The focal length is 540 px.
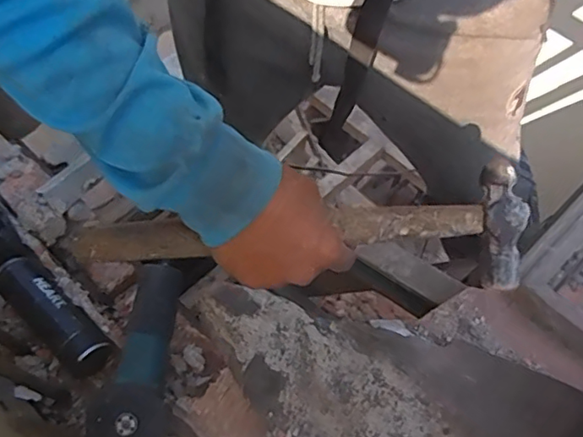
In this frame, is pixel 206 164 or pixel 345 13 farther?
pixel 345 13

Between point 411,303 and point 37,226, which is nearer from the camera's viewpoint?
point 411,303

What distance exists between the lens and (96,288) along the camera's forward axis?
0.89m

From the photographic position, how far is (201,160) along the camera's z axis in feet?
1.04

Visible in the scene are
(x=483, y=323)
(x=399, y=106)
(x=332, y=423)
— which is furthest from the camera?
(x=399, y=106)

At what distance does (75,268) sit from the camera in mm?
958

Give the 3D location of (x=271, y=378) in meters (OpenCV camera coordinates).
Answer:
(-0.020, 0.159, 0.521)

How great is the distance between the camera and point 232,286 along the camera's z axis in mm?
567

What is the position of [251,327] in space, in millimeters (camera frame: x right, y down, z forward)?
(-42, 112, 542)

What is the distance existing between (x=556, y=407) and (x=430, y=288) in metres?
0.23

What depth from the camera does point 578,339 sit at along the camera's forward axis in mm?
500

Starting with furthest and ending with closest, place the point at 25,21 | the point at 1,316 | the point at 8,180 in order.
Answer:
the point at 8,180 > the point at 1,316 > the point at 25,21

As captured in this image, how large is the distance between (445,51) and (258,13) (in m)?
0.21

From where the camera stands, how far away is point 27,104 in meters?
0.31

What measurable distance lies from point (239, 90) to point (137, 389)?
415 millimetres

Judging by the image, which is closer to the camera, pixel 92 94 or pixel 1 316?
pixel 92 94

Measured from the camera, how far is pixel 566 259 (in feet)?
2.00

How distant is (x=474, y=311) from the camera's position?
543 millimetres

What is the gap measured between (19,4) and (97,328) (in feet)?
1.95

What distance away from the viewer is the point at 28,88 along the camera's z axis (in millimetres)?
302

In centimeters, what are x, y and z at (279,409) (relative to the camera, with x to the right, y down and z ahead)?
(-1.2, 18.4, 50.4)

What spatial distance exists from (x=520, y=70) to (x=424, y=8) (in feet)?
0.47

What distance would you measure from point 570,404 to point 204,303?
0.36m
